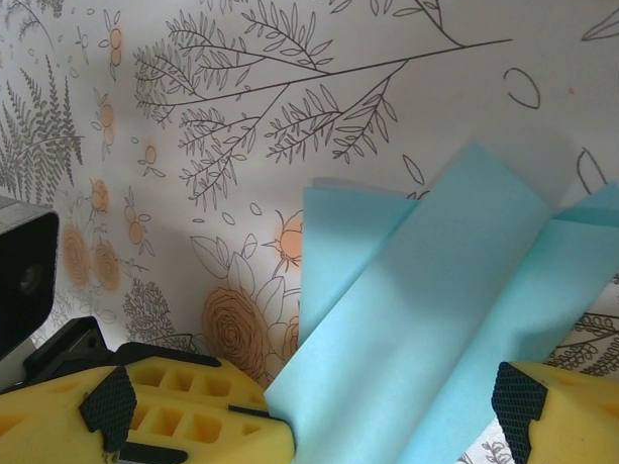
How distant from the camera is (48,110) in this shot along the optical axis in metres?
0.24

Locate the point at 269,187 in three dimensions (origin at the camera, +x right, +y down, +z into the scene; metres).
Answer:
(-0.014, -0.015, 0.137)

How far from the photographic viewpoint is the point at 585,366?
3.42 inches

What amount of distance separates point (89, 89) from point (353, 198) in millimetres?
170

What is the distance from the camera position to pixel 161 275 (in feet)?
0.62

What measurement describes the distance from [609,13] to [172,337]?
0.633ft

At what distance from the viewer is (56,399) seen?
7.3 centimetres

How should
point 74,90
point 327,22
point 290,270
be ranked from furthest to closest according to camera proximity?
1. point 74,90
2. point 290,270
3. point 327,22

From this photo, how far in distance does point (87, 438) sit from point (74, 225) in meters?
0.20

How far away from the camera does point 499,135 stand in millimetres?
91

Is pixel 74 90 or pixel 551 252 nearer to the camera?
pixel 551 252

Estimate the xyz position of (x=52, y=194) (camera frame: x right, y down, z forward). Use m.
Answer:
(-0.169, -0.024, 0.256)

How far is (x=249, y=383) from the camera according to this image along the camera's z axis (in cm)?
14.7

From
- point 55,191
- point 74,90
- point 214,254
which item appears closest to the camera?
point 214,254

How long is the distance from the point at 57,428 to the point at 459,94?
108 millimetres

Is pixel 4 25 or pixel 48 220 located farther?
pixel 4 25

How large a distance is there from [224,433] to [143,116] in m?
0.14

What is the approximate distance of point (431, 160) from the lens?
0.10 meters

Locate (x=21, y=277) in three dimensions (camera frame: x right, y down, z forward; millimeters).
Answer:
(-86, 14, 116)

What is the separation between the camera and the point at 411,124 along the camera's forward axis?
0.10 metres

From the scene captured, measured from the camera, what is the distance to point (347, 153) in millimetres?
116

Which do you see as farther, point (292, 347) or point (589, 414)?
point (292, 347)

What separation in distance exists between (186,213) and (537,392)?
140 millimetres
